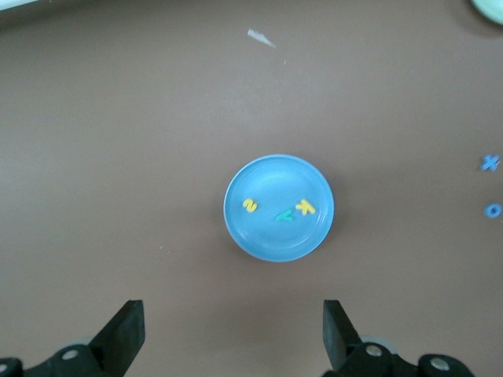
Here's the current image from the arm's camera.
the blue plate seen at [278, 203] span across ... 0.196 m
